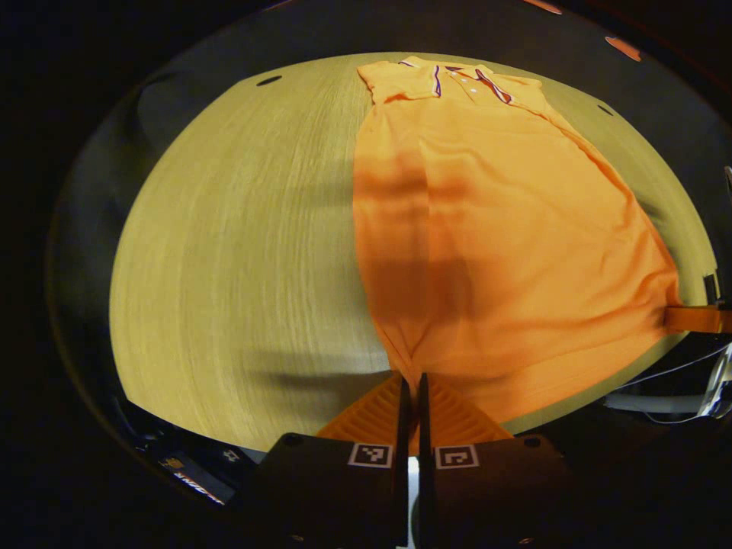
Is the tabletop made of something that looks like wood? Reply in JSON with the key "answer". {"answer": "yes"}
camera to pixel (444, 288) distance pls 142 mm.
In this picture, how far from the camera is the pale wooden table located at (231, 267)? 173 mm.
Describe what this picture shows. A wide-angle view shows a gripper pinching the edge of an orange collared shirt laid out on a light wooden table.
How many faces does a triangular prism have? Five faces
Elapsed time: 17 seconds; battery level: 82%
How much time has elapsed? The elapsed time is 17 seconds.
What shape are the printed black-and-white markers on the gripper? Square
How far from the camera would you say the orange shirt located at (490, 252) is? 143 mm.
